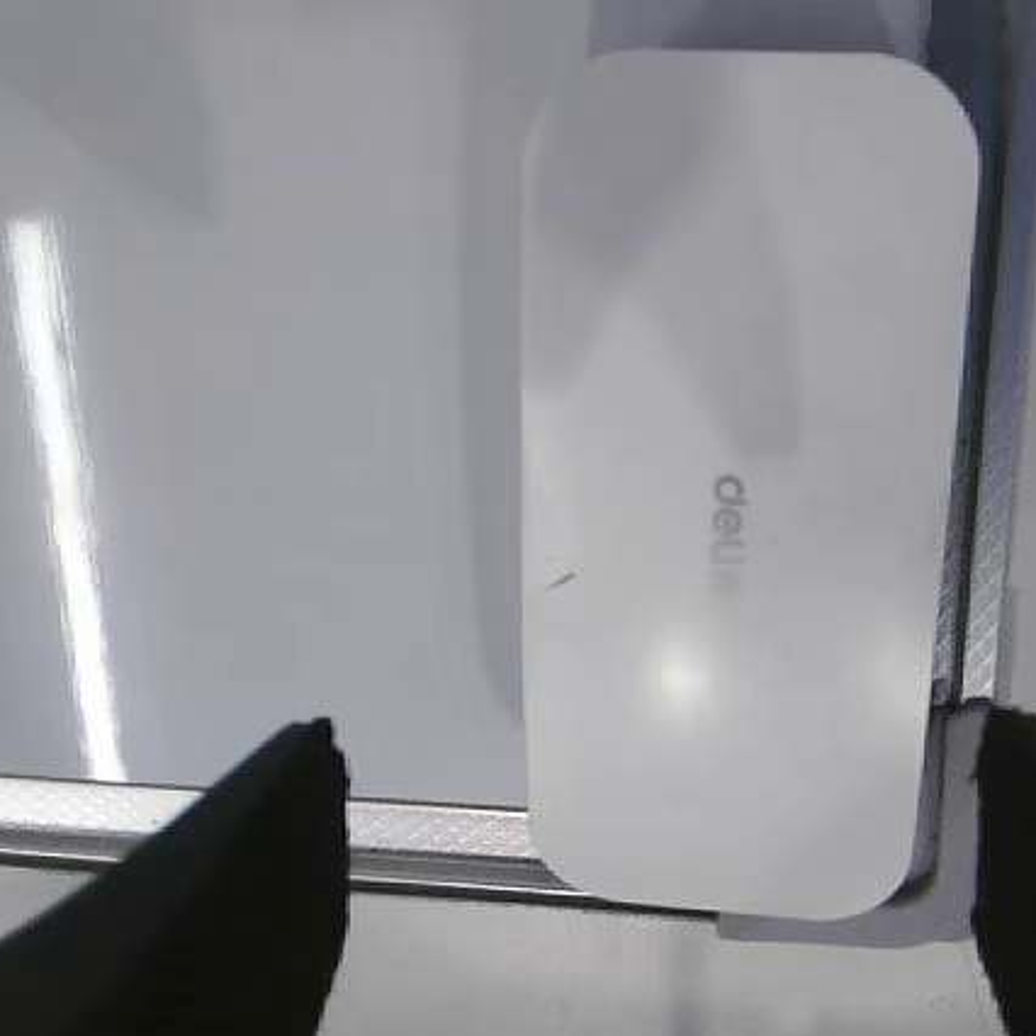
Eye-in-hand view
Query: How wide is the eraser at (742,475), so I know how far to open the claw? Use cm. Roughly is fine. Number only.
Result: 6
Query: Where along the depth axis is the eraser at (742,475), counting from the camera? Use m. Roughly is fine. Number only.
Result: 0.17
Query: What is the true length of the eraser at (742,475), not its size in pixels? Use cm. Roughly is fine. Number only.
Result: 13
